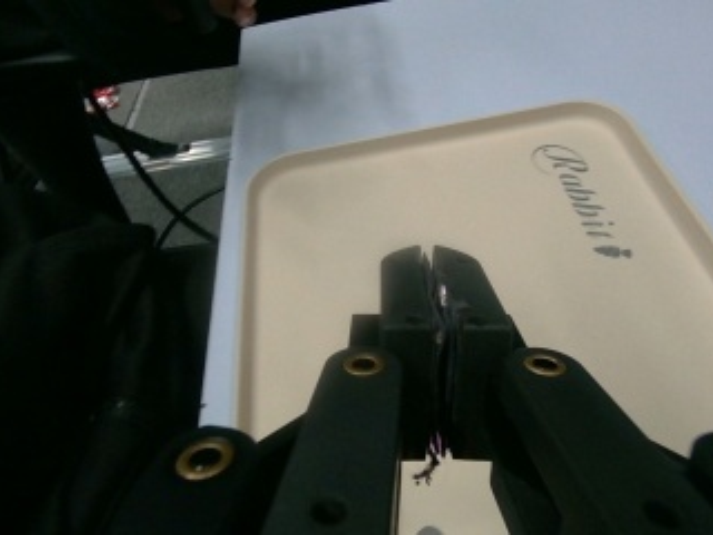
The point at (335, 70) is at a depth of 17 inches.
From where the picture was taken, the point at (631, 328) is about 10 inches away.
In the real scene, the point at (631, 328) and the point at (335, 70) are separated by 13 inches, point to point.
The point at (506, 239) sits 11 inches from the camera.
The point at (473, 61) appears at a camera distance of 16 inches.
